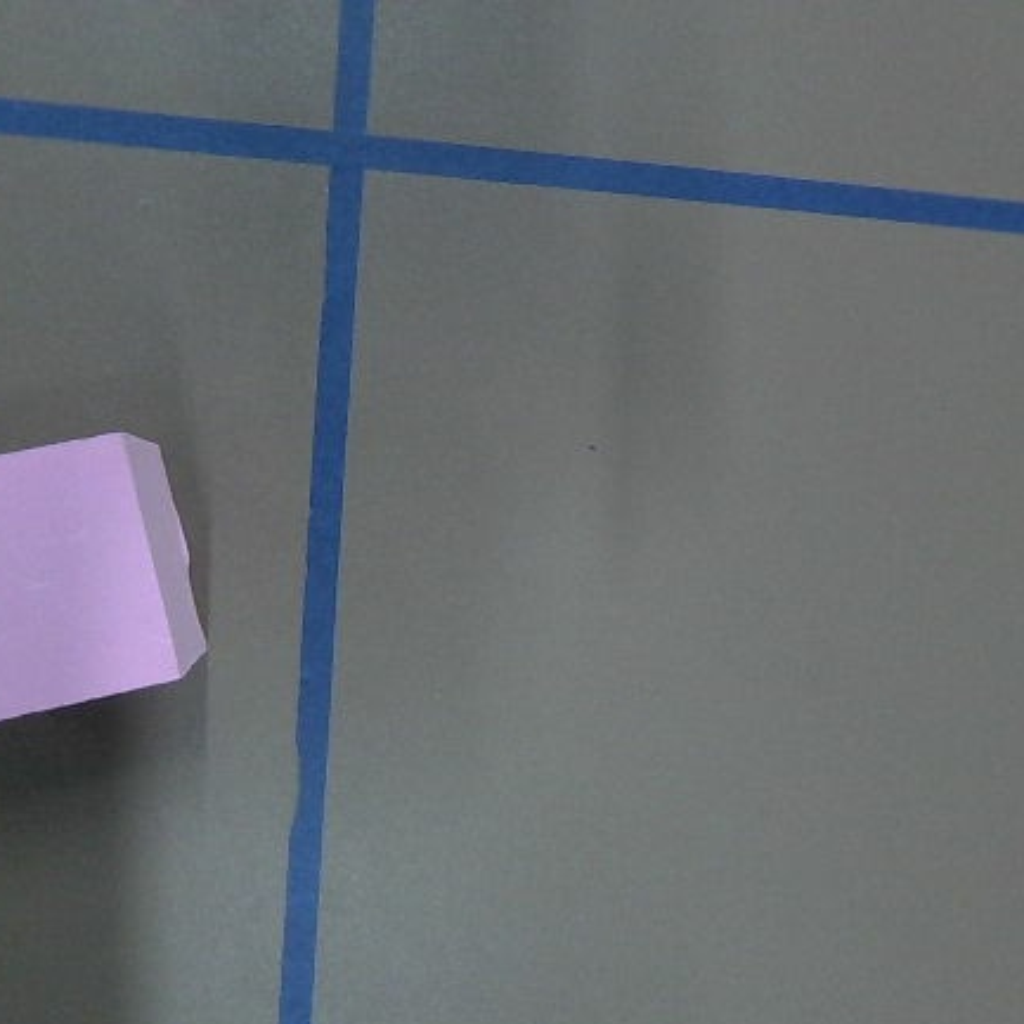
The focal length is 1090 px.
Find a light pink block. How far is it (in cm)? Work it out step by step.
Location: (34, 582)
Edge pixels: (13, 452), (71, 706)
Apparent size = sqrt((71 - 13)^2 + (706 - 452)^2) = 261 px
Physical size ≈ 6.3 cm
Depth = focal length * physical size / apparent size = 1090 * 6.3 / 261 = 26.3 cm
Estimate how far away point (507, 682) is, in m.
0.344
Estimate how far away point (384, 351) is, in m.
0.334
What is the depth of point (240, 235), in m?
0.327
